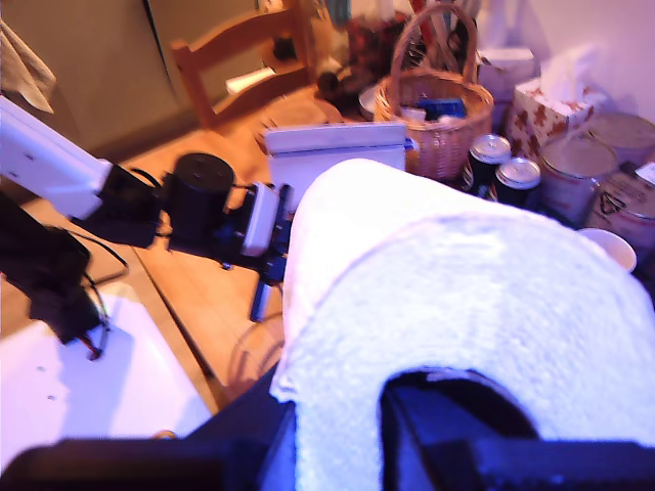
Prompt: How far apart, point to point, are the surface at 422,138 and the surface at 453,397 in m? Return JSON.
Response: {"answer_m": 0.692}

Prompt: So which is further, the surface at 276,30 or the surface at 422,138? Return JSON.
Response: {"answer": "surface at 276,30"}

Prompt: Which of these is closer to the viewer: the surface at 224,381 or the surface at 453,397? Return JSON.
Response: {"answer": "surface at 453,397"}

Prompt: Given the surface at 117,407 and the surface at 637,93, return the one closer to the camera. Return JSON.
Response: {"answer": "surface at 117,407"}

